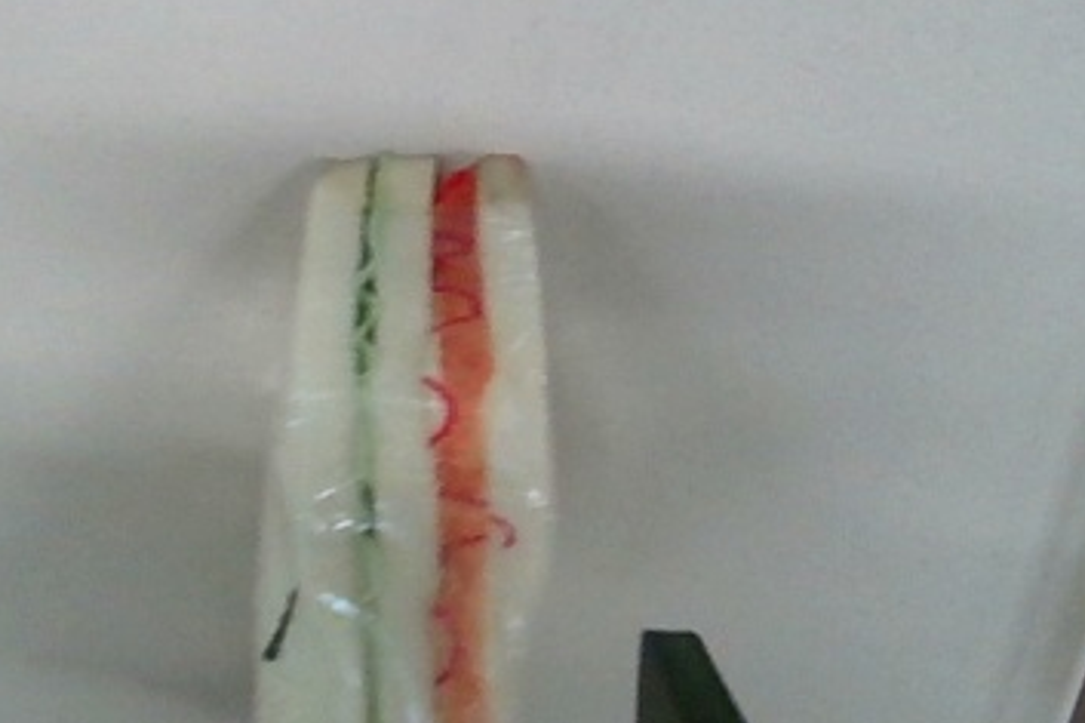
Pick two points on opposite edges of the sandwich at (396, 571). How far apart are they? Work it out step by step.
True size: about 5.3 cm
Edges: (258, 563), (547, 580)
Size in pixels = sqrt((547 - 258)^2 + (580 - 563)^2) = 289 px
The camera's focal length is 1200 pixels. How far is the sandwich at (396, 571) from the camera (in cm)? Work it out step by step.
Distance from the camera = focal length * true size / size in pixels = 1200 * 5.3 / 289 = 22.0 cm
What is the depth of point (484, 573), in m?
0.210
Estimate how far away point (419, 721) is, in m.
0.205
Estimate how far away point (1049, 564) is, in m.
0.309
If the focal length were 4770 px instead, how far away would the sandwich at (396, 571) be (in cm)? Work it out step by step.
Distance from the camera = focal length * true size / size in pixels = 4770 * 5.3 / 289 = 87.5 cm
